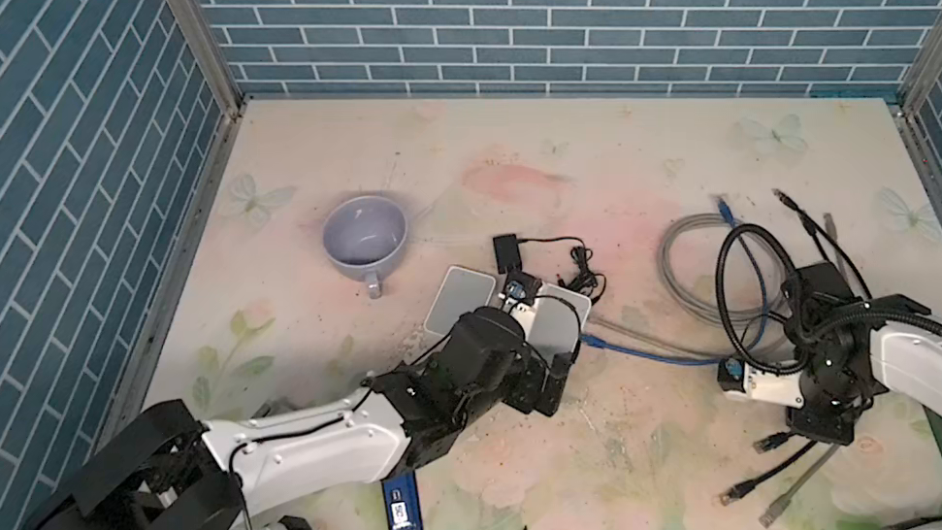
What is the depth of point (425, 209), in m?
1.090
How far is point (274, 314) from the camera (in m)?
0.976
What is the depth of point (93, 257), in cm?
89.3
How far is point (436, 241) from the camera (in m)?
1.057
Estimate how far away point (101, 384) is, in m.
0.914
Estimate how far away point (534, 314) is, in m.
0.778
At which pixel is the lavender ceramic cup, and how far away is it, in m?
(365, 237), 1.034 m
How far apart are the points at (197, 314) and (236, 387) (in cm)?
13.3
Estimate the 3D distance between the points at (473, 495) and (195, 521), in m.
0.457
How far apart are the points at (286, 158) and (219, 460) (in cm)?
74.5
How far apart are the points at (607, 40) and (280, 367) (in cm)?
69.8
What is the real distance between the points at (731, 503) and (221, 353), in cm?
66.6
